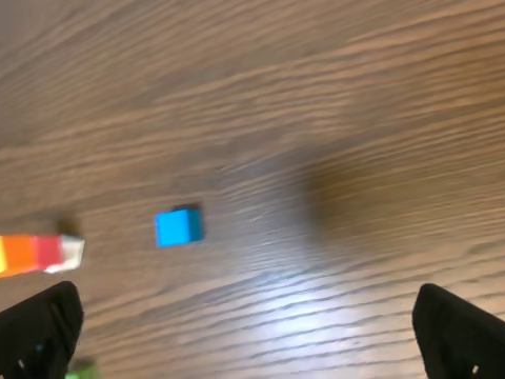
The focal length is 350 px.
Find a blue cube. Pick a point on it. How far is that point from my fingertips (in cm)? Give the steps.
Where the fingertips would meet: at (247, 299), depth: about 9.9 cm
Blue cube: at (177, 226), depth: about 26.4 cm
Ahead = object depth - fingertip depth = 26.4 - 9.9 = 16.5 cm
Right of the fingertips: about -5.4 cm
Down from the fingertips: about -0.5 cm
Distance = sqrt(ahead^2 + right^2 + down^2) = sqrt(16.5^2 + (-5.4)^2 + (-0.5)^2) = 17.4 cm
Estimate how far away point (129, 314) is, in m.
0.30
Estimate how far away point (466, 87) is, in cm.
23.9
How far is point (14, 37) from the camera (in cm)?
37.2
